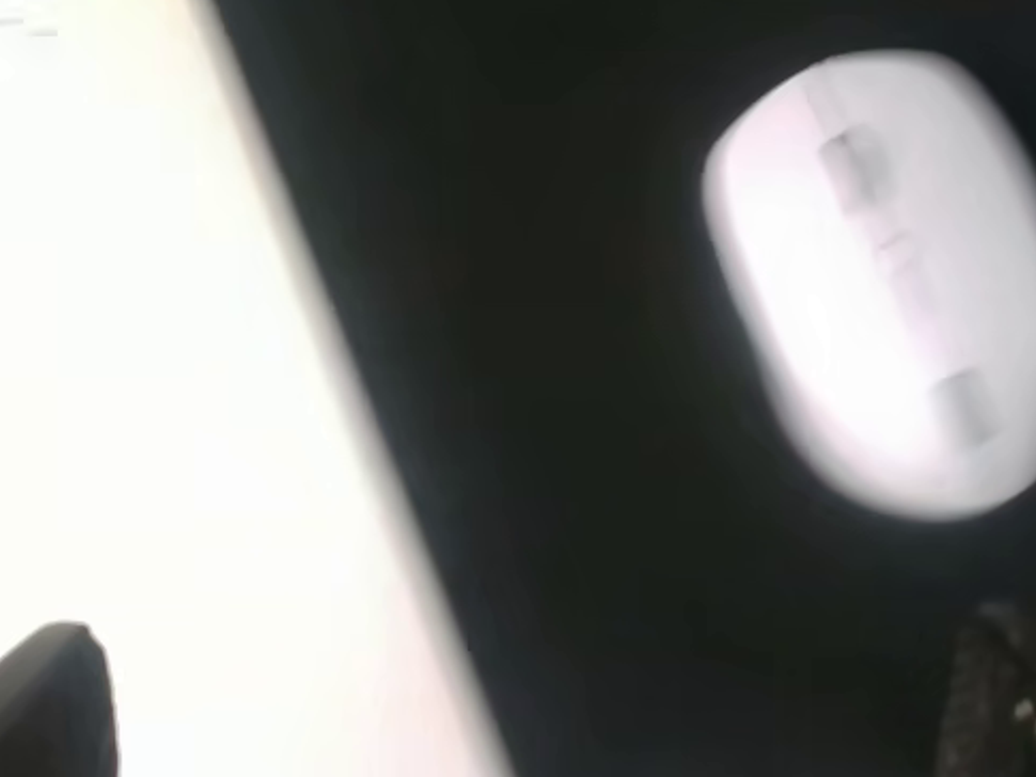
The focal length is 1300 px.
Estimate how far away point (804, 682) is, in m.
0.30
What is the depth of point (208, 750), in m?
0.33
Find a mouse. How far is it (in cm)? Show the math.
Pixel: (883, 227)
Endpoints: (819, 61), (988, 511)
Size in the image = sqrt((988 - 819)^2 + (511 - 61)^2) = 481 px
Physical size ≈ 10.2 cm
Distance from the camera = focal length * physical size / size in the image = 1300 * 10.2 / 481 = 27.6 cm
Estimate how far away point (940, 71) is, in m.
0.27
